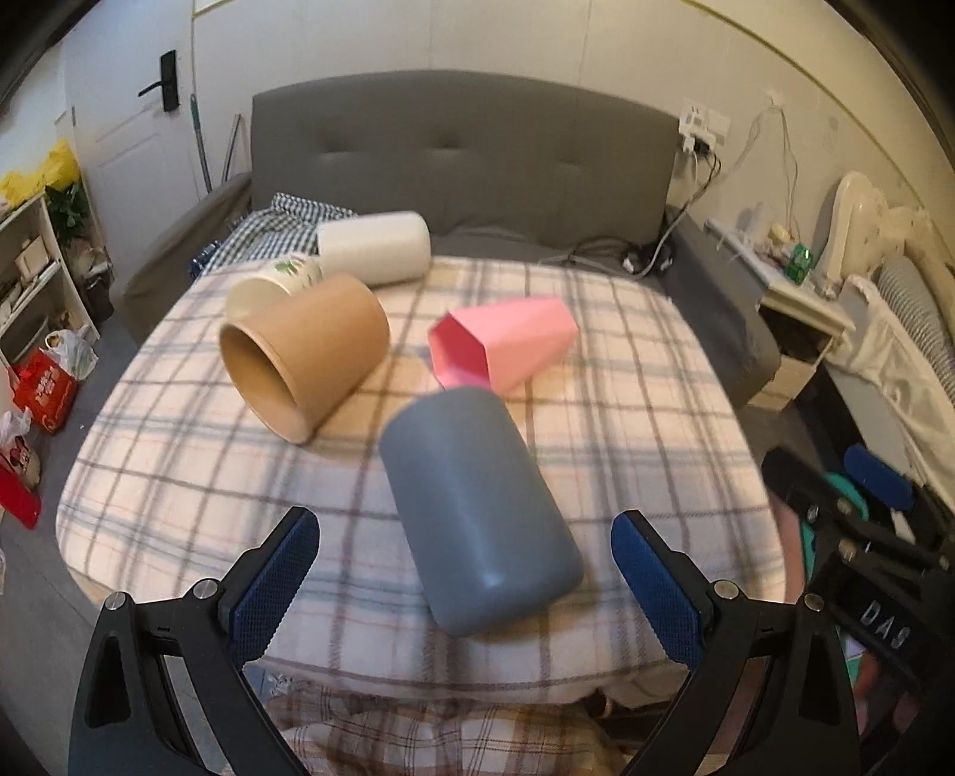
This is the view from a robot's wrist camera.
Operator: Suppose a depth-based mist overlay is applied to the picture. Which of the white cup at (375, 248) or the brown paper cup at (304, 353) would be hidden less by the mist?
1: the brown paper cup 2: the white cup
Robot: 1
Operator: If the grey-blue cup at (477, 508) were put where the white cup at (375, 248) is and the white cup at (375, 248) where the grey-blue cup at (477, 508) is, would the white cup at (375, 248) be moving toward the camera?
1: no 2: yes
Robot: 2
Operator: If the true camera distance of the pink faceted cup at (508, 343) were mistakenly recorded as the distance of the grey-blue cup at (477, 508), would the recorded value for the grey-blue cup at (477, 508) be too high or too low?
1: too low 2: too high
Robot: 2
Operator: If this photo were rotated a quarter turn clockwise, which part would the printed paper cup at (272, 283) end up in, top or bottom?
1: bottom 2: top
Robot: 2
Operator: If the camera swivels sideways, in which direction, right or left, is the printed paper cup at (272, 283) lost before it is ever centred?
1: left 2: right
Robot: 2
